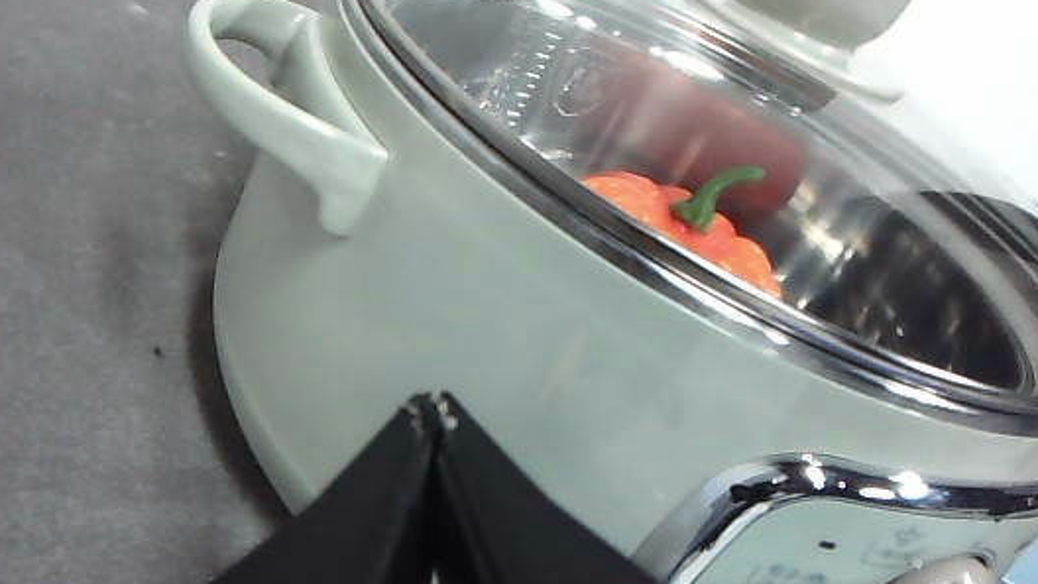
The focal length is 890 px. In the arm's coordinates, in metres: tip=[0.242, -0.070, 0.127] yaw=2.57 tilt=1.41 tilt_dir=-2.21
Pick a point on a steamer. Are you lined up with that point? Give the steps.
Steamer: at (437, 341)
Spot straight below the gripper: below the picture
Gap right in the picture ≈ 0.011 m
Gap up in the picture ≈ 0.056 m
Picture right, in the arm's axes = (cos(yaw), sin(yaw)) = (cos(2.57), sin(2.57)) = (-0.841, 0.541)
Picture up, in the arm's axes = (-sin(yaw), cos(yaw)) = (-0.541, -0.841)
Move = gap right * picture right + gap up * picture up = 0.011 * (-0.841, 0.541) + 0.056 * (-0.541, -0.841) = (-0.040, -0.041) m
Goal = tip + move = (0.242, -0.070) + (-0.040, -0.041) = (0.202, -0.111) m
Length of the move = sqrt((-0.040)^2 + (-0.041)^2) = 0.057 m
Lined up (within 0.02 m)? 0.057 >= 0.02, so no
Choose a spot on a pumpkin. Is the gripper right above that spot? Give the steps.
Pumpkin: at (683, 213)
Spot straight below the gripper: below the picture
Gap right in the picture ≈ 0.090 m
Gap up in the picture ≈ 0.150 m
Picture right, in the arm's axes = (cos(yaw), sin(yaw)) = (cos(2.57), sin(2.57)) = (-0.841, 0.541)
Picture up, in the arm's axes = (-sin(yaw), cos(yaw)) = (-0.541, -0.841)
Move = gap right * picture right + gap up * picture up = 0.090 * (-0.841, 0.541) + 0.150 * (-0.541, -0.841) = (-0.157, -0.077) m
Goal = tip + move = (0.242, -0.070) + (-0.157, -0.077) = (0.085, -0.147) m
Length of the move = sqrt((-0.157)^2 + (-0.077)^2) = 0.175 m
Lined up (within 0.02 m)? 0.175 >= 0.02, so no
